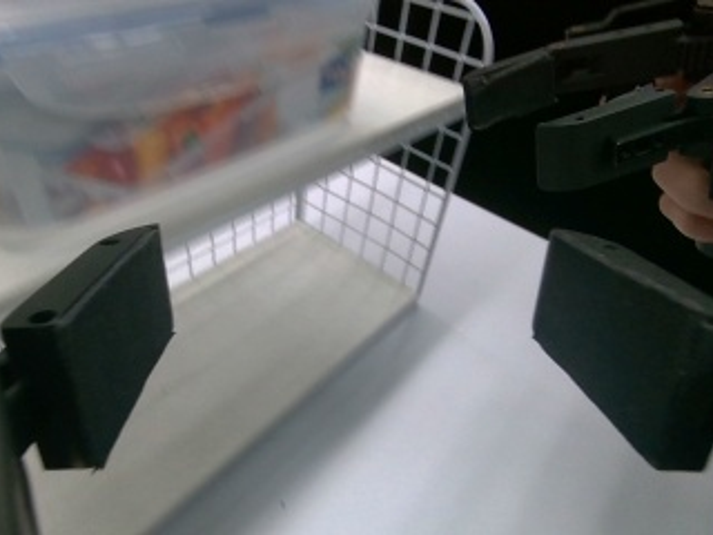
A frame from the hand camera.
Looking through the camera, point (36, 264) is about 5.8 inches away.
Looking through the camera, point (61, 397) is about 2.7 inches away.
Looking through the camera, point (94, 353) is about 2.9 inches away.
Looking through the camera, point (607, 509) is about 13.0 inches away.
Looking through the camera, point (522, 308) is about 18.5 inches away.
